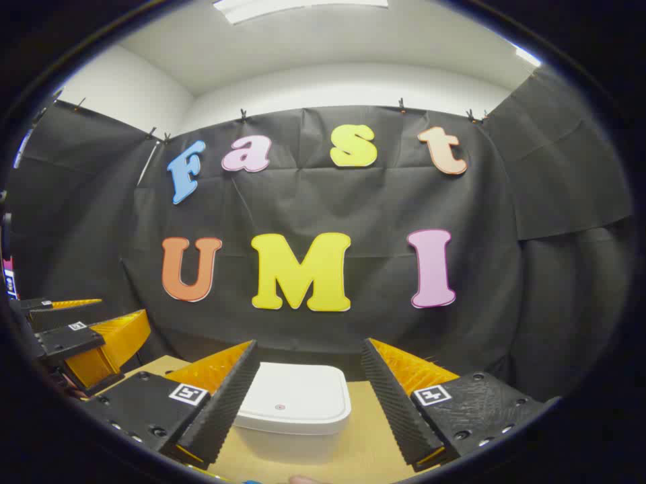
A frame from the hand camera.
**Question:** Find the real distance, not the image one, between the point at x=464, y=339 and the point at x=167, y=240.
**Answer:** approx. 133.0 centimetres

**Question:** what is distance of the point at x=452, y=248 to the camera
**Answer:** approx. 66.1 centimetres

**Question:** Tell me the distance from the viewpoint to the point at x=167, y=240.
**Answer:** approx. 77.3 centimetres

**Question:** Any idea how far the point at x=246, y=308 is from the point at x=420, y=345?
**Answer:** approx. 66.3 centimetres

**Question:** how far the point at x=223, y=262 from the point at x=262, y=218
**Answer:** approx. 24.6 centimetres

